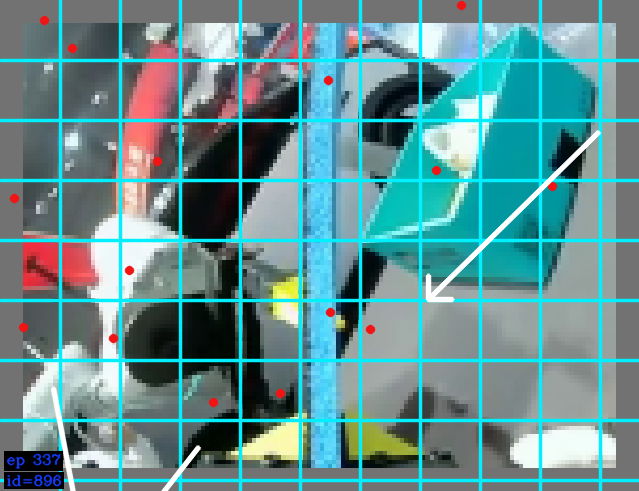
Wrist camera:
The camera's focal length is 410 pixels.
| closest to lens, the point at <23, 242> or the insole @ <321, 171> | The insole @ <321, 171>. |
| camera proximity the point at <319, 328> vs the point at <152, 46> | The point at <319, 328>. |
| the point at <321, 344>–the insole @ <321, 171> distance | 0.04 m. |
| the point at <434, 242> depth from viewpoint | 0.48 m. |
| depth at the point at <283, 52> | 6.85 m. |
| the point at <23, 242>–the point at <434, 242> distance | 6.91 m. |
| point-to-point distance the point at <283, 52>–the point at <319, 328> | 7.67 m. |
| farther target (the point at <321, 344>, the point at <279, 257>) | The point at <279, 257>. |
